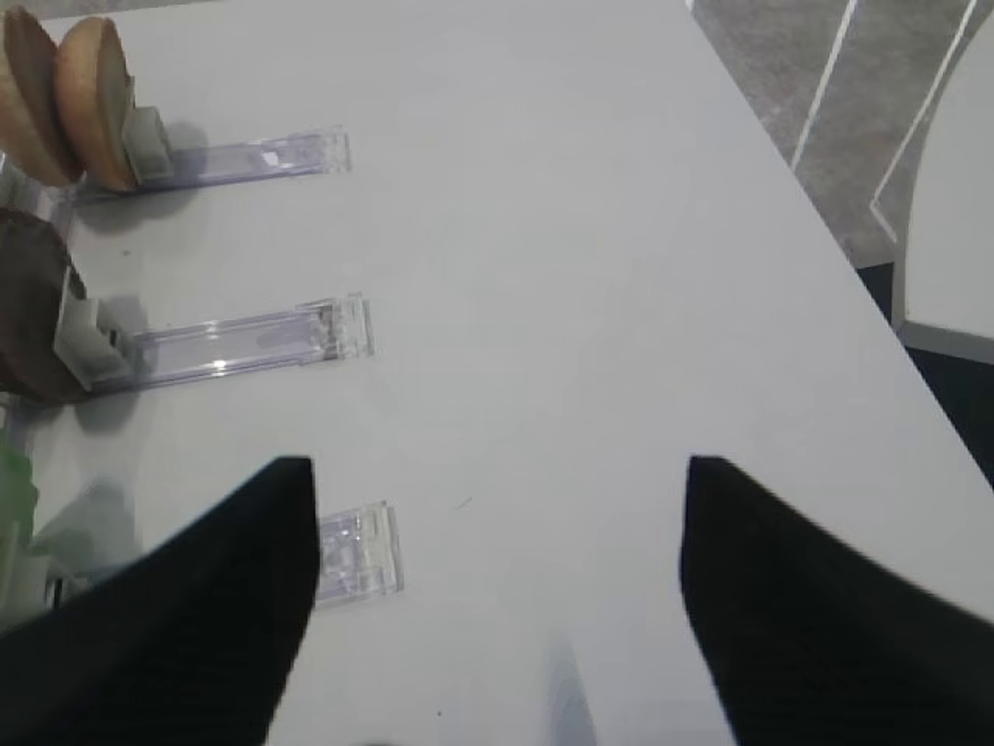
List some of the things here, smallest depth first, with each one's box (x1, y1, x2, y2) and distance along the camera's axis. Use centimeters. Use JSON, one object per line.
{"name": "green object", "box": [0, 438, 37, 549], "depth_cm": 29.4}
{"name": "clear plastic rail", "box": [315, 502, 404, 609], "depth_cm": 33.1}
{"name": "brown round cookie", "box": [0, 208, 85, 404], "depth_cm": 34.8}
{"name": "brown round cookie", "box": [0, 6, 82, 186], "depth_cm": 39.3}
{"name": "brown round cookie", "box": [54, 17, 137, 191], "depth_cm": 39.6}
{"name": "clear plastic rail", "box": [92, 294, 373, 395], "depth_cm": 40.7}
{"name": "clear plastic rail", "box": [61, 127, 351, 207], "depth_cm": 49.2}

